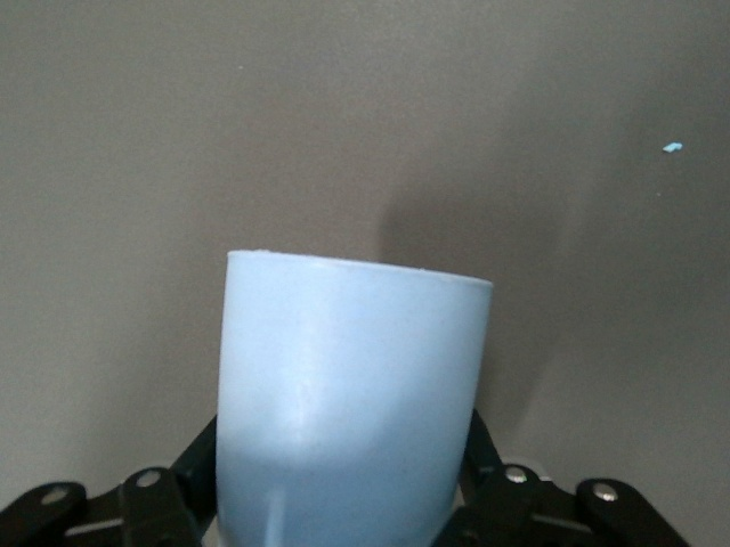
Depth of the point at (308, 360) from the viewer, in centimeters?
It's about 10.3 cm away.
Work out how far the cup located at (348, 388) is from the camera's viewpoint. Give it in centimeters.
The camera is 10.2 cm from the cup located at (348, 388).
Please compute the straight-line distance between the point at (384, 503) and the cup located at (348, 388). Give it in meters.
That's roughly 0.030 m.
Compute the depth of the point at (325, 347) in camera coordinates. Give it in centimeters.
About 10.2 cm.
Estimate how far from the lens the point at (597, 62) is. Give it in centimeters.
I'd estimate 19.3 cm.
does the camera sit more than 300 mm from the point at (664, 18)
no
